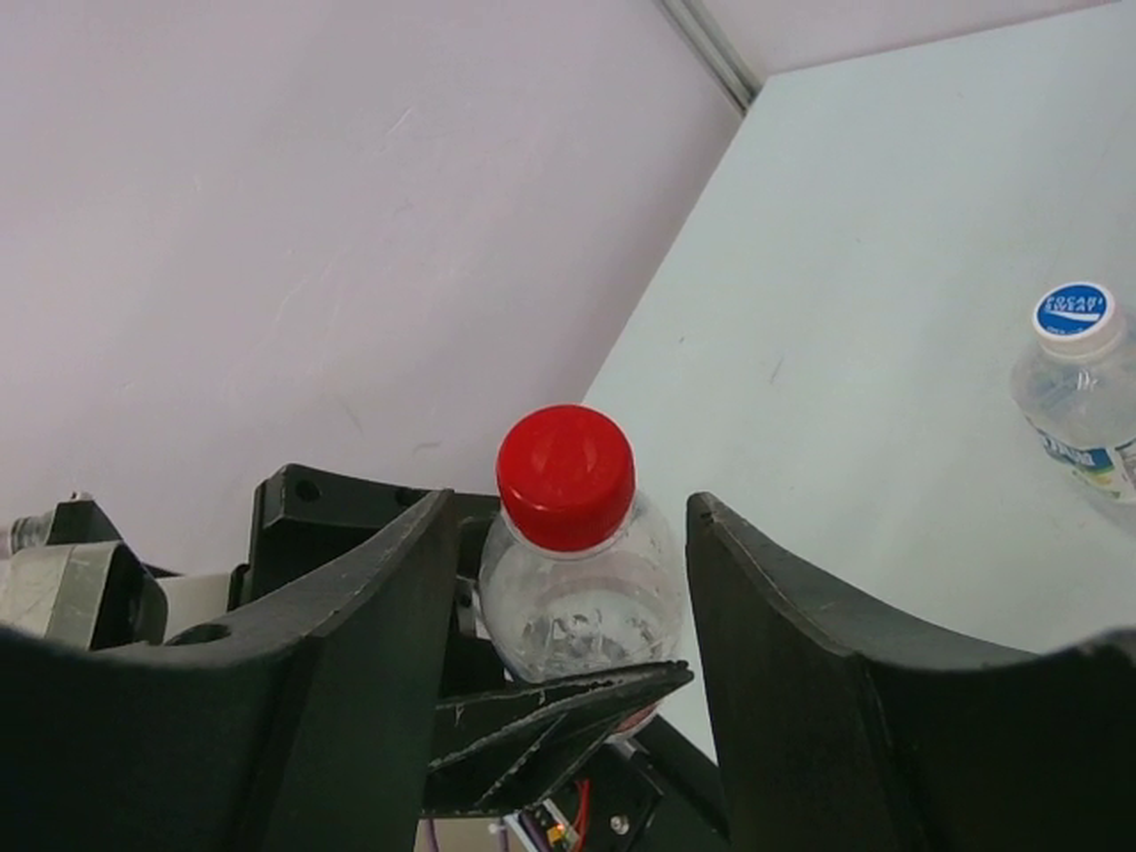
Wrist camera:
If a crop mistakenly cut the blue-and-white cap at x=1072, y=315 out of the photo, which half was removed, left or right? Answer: right
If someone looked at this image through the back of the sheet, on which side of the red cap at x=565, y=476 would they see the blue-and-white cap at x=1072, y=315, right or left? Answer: left
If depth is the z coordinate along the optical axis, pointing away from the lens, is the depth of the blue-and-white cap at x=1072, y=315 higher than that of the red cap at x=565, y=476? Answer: yes
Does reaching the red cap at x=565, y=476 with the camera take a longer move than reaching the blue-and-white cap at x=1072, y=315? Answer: no
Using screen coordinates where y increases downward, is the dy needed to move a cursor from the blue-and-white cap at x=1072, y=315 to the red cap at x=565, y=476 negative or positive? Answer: positive
